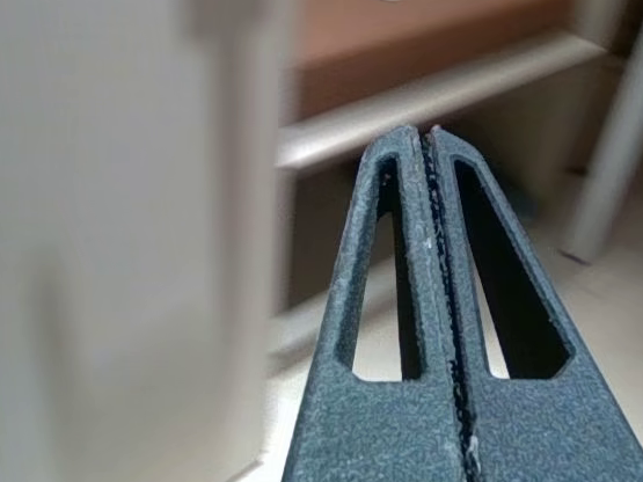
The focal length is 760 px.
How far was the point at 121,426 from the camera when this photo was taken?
773 millimetres

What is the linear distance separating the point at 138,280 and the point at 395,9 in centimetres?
50.0

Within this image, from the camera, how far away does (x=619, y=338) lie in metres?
1.247

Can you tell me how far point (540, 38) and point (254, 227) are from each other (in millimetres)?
621

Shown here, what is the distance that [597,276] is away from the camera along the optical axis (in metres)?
1.344

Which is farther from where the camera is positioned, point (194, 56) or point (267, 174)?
point (267, 174)

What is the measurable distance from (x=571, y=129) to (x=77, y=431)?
0.887m

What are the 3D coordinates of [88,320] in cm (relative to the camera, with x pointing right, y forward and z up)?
(-19.5, 64.7, -6.6)

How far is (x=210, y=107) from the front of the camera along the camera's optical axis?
0.588 metres

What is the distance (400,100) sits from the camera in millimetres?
952

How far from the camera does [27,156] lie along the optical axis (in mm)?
510

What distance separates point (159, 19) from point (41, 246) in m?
0.191

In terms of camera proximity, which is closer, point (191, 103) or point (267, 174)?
point (191, 103)

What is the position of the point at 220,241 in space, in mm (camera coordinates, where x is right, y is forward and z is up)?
(-92, 699, 0)

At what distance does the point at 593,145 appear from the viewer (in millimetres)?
1484

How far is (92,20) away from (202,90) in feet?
0.376

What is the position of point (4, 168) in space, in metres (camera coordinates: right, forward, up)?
(-0.210, 0.504, 0.049)

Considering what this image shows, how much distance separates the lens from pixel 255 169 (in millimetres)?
669

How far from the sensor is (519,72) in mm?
1038

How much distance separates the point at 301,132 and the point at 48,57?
17.07 inches

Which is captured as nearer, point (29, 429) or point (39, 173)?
point (39, 173)
